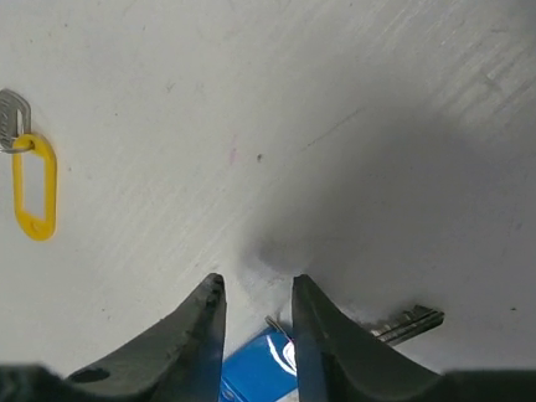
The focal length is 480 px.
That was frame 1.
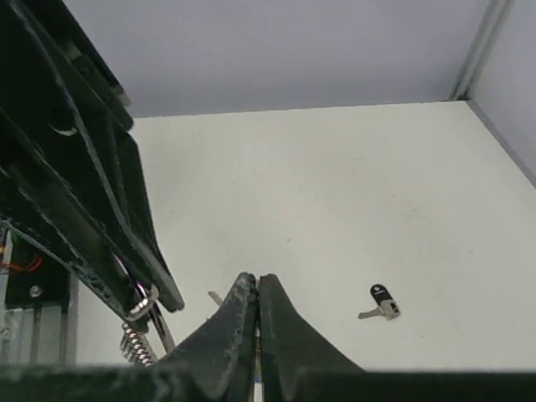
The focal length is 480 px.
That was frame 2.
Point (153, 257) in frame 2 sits 18.3 centimeters from the camera.
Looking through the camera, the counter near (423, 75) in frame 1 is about 11.8 centimeters away.
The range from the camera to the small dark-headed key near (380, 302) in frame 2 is 59.6 centimeters.
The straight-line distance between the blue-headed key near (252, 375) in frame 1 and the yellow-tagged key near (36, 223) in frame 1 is 11.8 centimeters.
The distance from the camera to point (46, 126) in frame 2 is 14.3 centimeters.
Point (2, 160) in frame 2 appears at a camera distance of 14.4 centimeters.
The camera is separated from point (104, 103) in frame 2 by 18.3 centimeters.
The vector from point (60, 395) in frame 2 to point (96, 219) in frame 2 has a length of 13.1 centimeters.
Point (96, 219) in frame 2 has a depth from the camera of 15.7 centimeters.
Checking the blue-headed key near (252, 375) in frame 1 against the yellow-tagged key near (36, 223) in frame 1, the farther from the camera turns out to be the yellow-tagged key.
